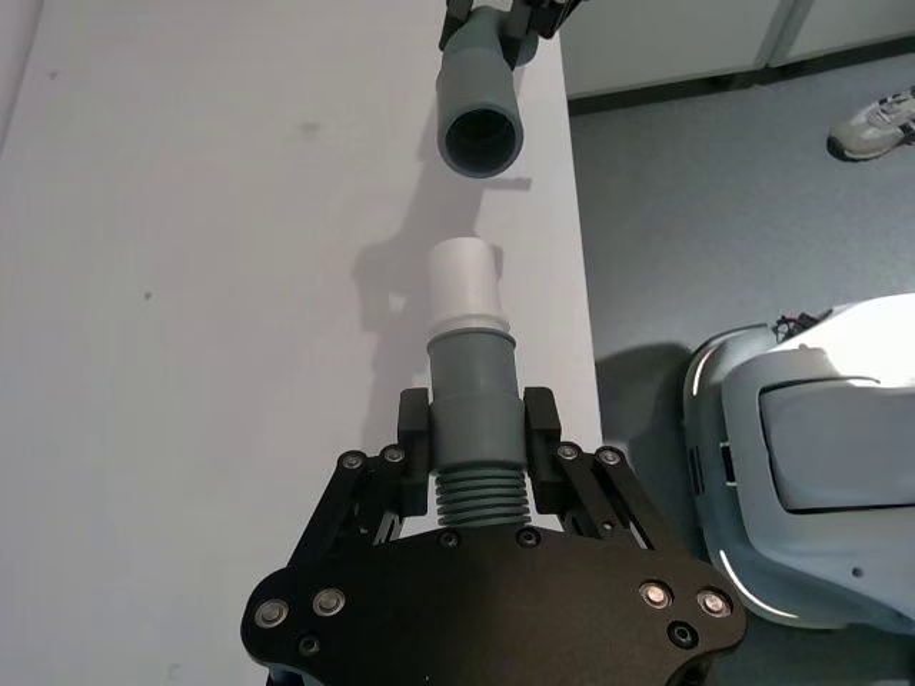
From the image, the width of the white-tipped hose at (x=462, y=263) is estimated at one inch.
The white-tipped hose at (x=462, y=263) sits seven inches from the camera.
